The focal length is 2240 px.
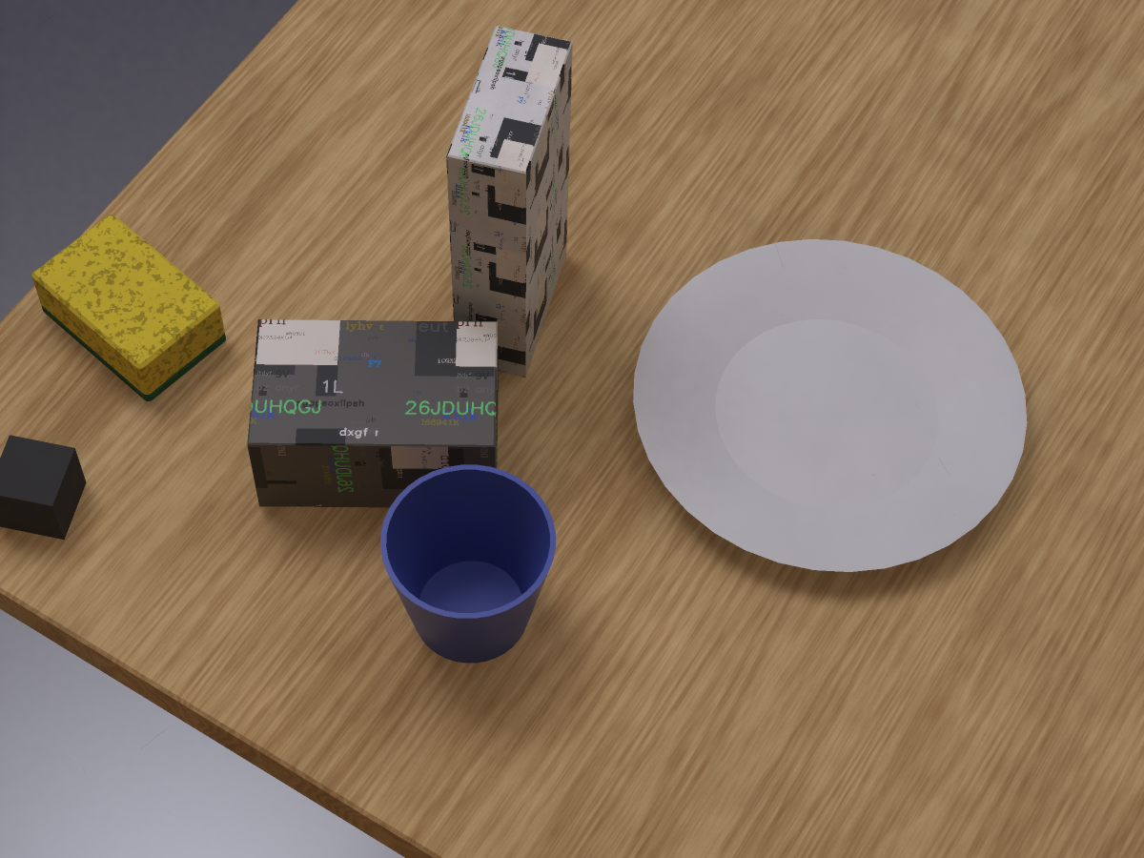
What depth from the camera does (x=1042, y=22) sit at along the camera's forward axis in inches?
56.41

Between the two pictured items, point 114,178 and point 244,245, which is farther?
point 114,178

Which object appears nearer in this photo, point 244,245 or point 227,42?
point 244,245

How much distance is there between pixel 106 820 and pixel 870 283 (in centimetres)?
103.4

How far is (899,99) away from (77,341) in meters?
0.523

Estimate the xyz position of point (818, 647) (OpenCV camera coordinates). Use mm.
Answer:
(131, 117, 1197)

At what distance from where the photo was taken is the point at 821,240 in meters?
1.316

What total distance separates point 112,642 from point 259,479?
0.116 m

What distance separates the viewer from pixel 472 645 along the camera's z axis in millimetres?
1158

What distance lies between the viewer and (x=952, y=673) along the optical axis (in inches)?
46.86

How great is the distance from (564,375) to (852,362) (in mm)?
165

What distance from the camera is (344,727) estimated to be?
1167mm

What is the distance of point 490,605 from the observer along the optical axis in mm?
1201

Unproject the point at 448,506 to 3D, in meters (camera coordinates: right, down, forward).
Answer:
(-0.065, 0.041, 1.178)

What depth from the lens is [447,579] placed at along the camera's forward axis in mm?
1209

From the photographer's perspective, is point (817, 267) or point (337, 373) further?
point (817, 267)

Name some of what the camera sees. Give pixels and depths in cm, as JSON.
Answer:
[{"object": "cup", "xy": [468, 559], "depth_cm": 121.4}, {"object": "box", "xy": [511, 190], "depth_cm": 113.7}]

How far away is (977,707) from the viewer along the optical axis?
118.0cm
